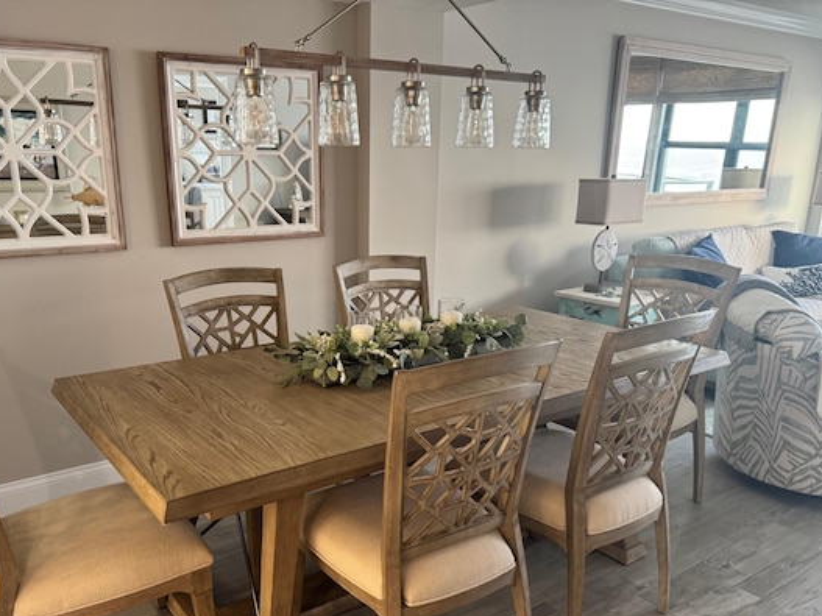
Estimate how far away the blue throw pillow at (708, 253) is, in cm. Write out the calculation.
Edges: (710, 233), (710, 287)
Actual size: about 35.7 cm
Size in pixels = 287 - 233 = 54 px
Focal length: about 700 px
Distance from the camera = focal length * actual size / size in pixels = 700 * 35.7 / 54 = 462.8 cm
